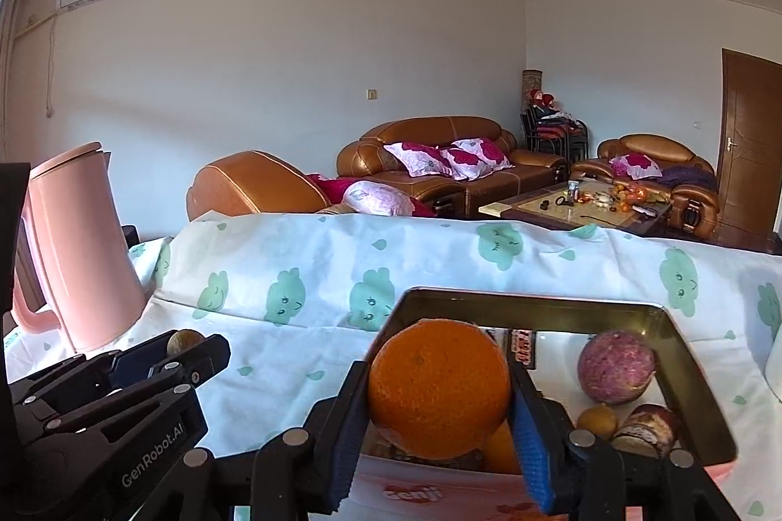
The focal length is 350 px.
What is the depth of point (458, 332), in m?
0.107
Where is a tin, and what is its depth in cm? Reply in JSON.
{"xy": [697, 389], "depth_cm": 15.5}
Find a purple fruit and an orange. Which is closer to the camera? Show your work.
Purple fruit: at (617, 367), depth ≈ 17.8 cm
Orange: at (438, 394), depth ≈ 9.3 cm
Comparison: 9.3 < 17.8
Closer to the camera: orange
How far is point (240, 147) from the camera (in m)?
1.957
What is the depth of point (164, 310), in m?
0.301
